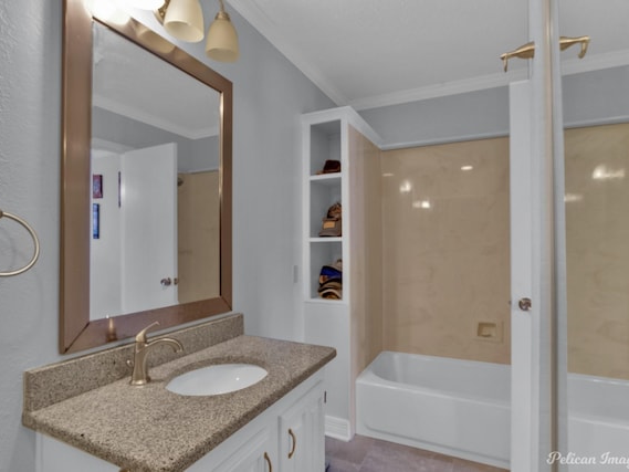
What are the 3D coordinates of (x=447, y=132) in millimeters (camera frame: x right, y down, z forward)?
(1013, -796, 2877)

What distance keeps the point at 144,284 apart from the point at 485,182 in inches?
97.4

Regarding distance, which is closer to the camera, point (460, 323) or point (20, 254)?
point (20, 254)

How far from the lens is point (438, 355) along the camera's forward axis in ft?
9.58

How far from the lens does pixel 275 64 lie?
6.98 ft

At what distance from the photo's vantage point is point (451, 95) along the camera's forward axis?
9.40 feet

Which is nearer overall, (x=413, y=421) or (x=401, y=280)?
(x=413, y=421)

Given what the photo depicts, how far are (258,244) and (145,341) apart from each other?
0.85 m

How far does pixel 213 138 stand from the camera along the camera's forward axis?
1.64 meters

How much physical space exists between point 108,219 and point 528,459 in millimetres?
2066

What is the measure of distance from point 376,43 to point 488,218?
4.87ft

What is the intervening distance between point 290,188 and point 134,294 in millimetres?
1229

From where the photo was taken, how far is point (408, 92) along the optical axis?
2.93 metres

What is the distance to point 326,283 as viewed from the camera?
248 centimetres

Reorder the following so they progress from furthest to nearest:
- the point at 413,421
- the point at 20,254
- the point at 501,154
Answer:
the point at 501,154, the point at 413,421, the point at 20,254

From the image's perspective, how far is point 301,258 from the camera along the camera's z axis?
241cm

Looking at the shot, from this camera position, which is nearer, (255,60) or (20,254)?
(20,254)

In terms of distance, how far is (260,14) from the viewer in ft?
6.21

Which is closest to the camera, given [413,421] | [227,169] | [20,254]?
[20,254]

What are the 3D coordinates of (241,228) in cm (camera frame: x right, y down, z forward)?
(-36, -4, 182)

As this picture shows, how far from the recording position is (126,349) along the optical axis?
3.90ft

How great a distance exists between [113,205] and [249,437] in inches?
33.0

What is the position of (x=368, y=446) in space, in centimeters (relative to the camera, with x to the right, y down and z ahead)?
(33, 128, 227)
